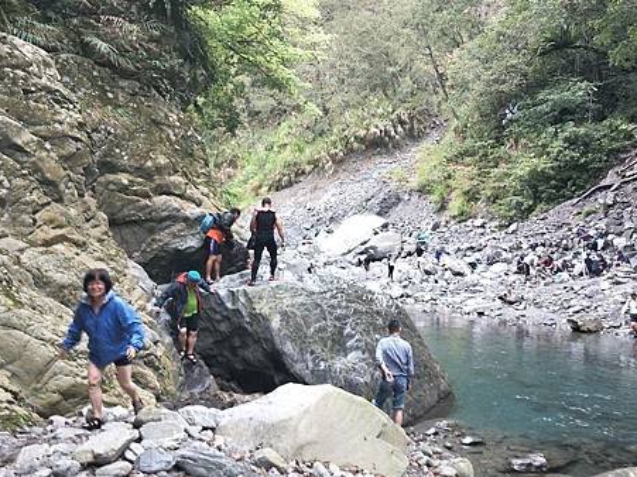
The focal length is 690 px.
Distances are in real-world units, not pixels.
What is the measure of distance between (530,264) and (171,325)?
18.7 m

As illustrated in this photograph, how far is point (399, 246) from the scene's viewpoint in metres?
36.7

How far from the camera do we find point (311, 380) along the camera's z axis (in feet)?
40.9

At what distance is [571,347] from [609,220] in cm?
1125

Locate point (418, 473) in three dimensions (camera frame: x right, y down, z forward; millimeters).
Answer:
(1273, 2984, 8794)

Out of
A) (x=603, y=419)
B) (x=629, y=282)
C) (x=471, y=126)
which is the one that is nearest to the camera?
(x=603, y=419)

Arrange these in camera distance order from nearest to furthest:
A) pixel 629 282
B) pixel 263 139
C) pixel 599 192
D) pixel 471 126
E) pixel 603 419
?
pixel 603 419, pixel 629 282, pixel 599 192, pixel 471 126, pixel 263 139

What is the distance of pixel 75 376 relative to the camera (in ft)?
27.3

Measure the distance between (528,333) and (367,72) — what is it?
34.6 m

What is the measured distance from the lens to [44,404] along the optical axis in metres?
7.88

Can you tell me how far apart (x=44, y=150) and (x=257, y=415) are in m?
6.37

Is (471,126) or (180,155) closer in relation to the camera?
(180,155)

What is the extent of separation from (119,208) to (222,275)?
2.94 m

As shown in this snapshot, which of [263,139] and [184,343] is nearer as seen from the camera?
[184,343]

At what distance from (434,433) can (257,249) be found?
15.5ft

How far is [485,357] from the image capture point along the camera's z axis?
18123 mm

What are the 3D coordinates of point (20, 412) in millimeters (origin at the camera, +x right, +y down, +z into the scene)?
(-3170, 1856, 7440)

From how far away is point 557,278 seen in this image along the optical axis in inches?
1040

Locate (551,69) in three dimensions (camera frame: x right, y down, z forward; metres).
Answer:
(12.82, -9.29, 38.03)

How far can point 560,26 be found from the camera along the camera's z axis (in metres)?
34.8

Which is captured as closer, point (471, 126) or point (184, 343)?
point (184, 343)

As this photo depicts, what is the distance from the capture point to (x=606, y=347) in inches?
750

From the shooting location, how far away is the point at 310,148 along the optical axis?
2162 inches
